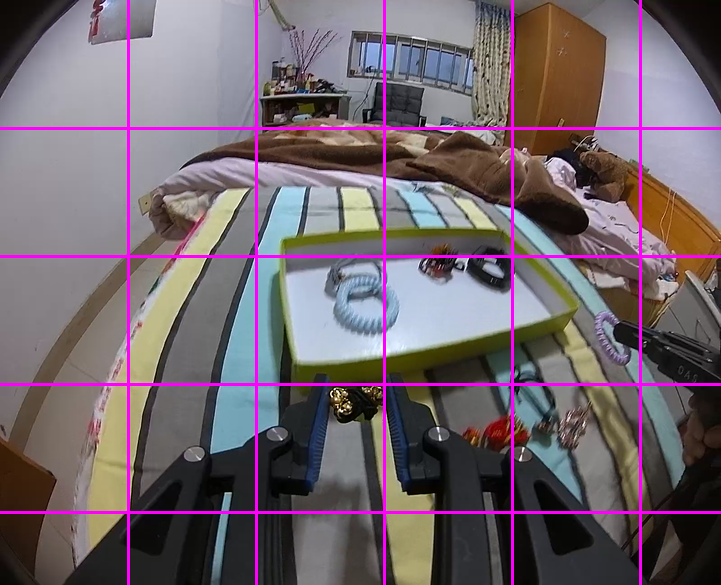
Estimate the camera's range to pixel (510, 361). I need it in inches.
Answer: 8.2
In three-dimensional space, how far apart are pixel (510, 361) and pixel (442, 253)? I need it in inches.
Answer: 5.2
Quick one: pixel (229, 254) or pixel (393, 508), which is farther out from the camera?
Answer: pixel (229, 254)
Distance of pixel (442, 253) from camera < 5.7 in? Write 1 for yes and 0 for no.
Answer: 0
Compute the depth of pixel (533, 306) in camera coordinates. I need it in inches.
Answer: 10.3
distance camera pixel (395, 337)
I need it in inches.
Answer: 8.5
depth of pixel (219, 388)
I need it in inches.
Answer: 6.7
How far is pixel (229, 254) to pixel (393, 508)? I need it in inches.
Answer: 11.4
